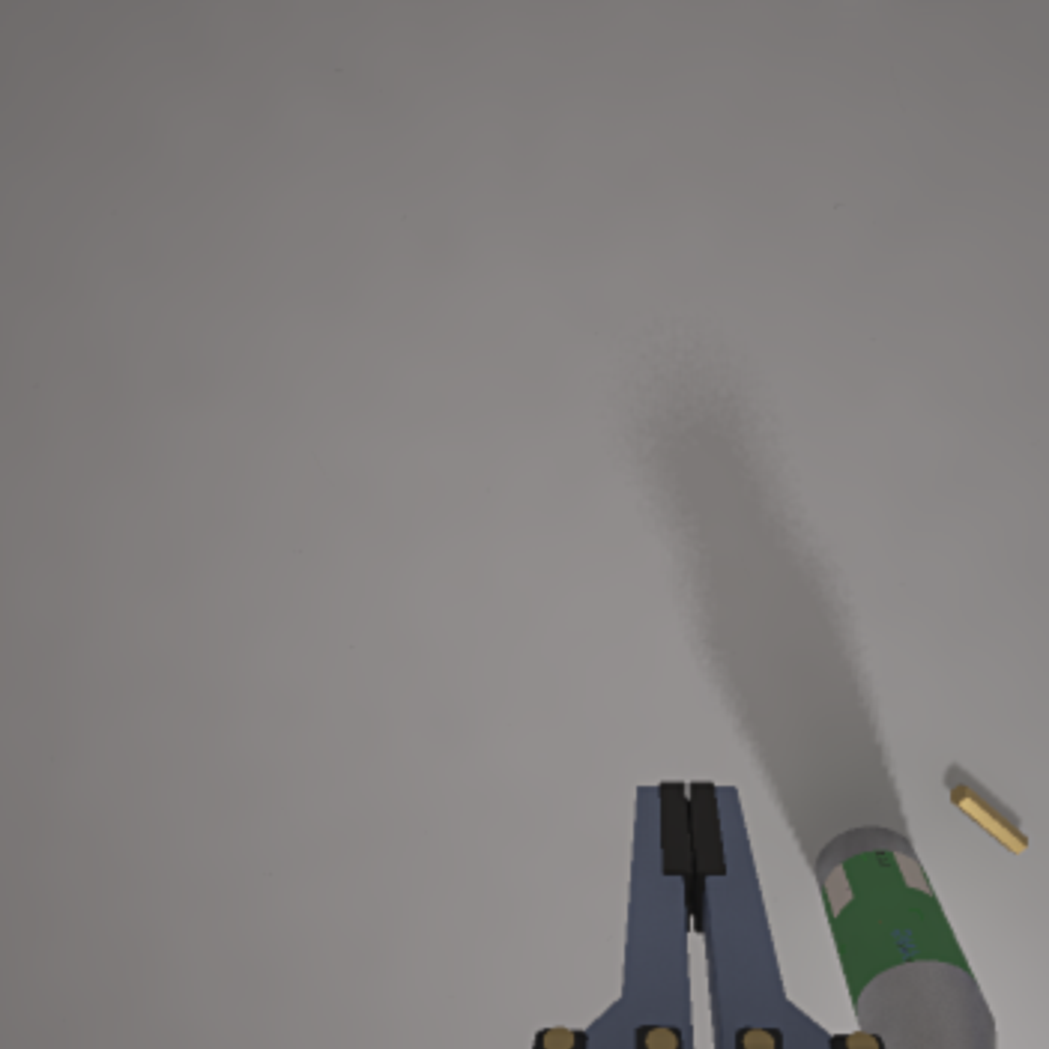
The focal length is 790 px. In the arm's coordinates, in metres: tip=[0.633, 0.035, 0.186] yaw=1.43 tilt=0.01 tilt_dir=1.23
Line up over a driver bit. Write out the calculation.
Driver bit: at (987, 820)
Spot straight below the gripper: (665, 587)
Offset right in the image: about 0.135 m
Offset up in the image: about -0.103 m
Image right, in the arm's axes = (cos(yaw), sin(yaw)) = (cos(1.43), sin(1.43)) = (0.140, 0.990)
Image up, in the arm's axes = (-sin(yaw), cos(yaw)) = (-0.990, 0.140)
Move = offset right * image right + offset up * image up = 0.135 * (0.140, 0.990) + (-0.103) * (-0.990, 0.140) = (0.121, 0.119) m
Target = tip + move = (0.633, 0.035) + (0.121, 0.119) = (0.754, 0.154) m
Distance to move = sqrt(0.121^2 + 0.119^2) = 0.170 m
Lined up before the move (within 0.02 m)? 0.170 >= 0.02, so no
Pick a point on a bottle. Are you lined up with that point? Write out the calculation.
Bottle: at (916, 987)
Spot straight below the gripper: (665, 587)
Offset right in the image: about 0.083 m
Offset up in the image: about -0.114 m
Image right, in the arm's axes = (cos(yaw), sin(yaw)) = (cos(1.43), sin(1.43)) = (0.140, 0.990)
Image up, in the arm's axes = (-sin(yaw), cos(yaw)) = (-0.990, 0.140)
Move = offset right * image right + offset up * image up = 0.083 * (0.140, 0.990) + (-0.114) * (-0.990, 0.140) = (0.124, 0.066) m
Target = tip + move = (0.633, 0.035) + (0.124, 0.066) = (0.757, 0.101) m
Distance to move = sqrt(0.124^2 + 0.066^2) = 0.140 m
Lined up (within 0.02 m)? 0.140 >= 0.02, so no
